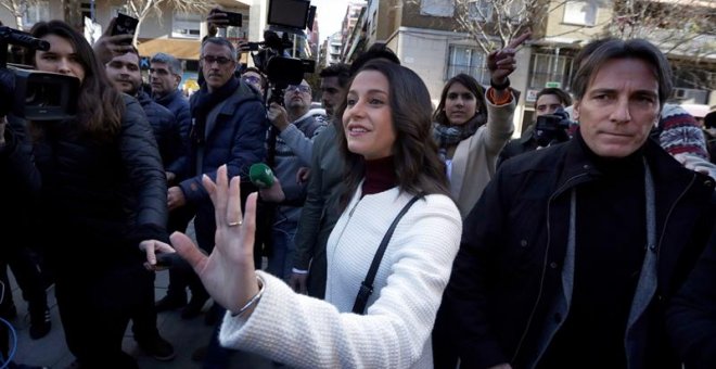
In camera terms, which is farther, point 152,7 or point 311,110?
point 152,7

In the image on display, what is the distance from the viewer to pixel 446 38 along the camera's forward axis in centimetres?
2302

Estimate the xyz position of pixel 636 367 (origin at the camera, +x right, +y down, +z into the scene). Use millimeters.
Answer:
(847, 556, 1483)

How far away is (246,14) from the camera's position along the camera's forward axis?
82.1ft

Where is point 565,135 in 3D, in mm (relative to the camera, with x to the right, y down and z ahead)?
(1063, -253, 2494)

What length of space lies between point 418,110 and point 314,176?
3.63 feet

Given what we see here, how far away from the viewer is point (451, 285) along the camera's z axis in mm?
1738

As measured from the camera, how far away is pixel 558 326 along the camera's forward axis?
155cm

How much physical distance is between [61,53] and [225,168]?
1650 millimetres

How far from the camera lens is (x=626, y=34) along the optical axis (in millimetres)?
14602

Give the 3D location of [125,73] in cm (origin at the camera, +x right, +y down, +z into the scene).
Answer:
(-175, -83, 366)

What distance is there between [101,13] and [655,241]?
25482mm

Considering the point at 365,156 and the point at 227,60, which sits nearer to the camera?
the point at 365,156

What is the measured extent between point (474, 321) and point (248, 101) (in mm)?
2224

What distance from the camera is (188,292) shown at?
453 centimetres

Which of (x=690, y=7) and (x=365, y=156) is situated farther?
(x=690, y=7)

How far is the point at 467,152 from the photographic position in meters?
2.76

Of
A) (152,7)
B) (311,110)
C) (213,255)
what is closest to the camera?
(213,255)

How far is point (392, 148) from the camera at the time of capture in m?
1.66

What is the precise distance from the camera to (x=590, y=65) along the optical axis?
1.62 meters

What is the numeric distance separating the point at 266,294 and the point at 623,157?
1.24 m

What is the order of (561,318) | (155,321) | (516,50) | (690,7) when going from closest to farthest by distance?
(561,318) < (516,50) < (155,321) < (690,7)

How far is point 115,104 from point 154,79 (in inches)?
105
